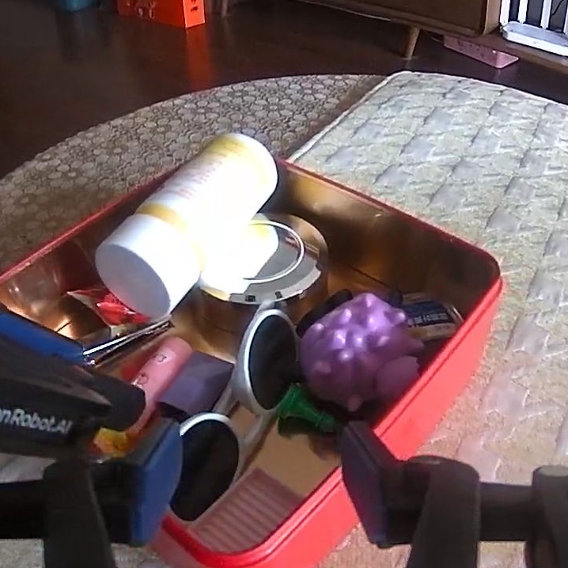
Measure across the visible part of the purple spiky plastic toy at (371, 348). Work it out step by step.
True span ~ 4.9 cm
Edges: (309, 386), (407, 327)
Apparent span = sqrt((407 - 309)**2 + (386 - 327)**2) = 114 px
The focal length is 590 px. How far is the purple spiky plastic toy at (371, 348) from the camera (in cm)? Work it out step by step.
Distance = focal length * true span / apparent span = 590 * 4.9 / 114 = 25.4 cm
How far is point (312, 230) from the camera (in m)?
0.33
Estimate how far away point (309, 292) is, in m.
0.30
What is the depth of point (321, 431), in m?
0.26
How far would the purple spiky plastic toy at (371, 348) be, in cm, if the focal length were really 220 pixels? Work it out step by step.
Distance = focal length * true span / apparent span = 220 * 4.9 / 114 = 9.5 cm
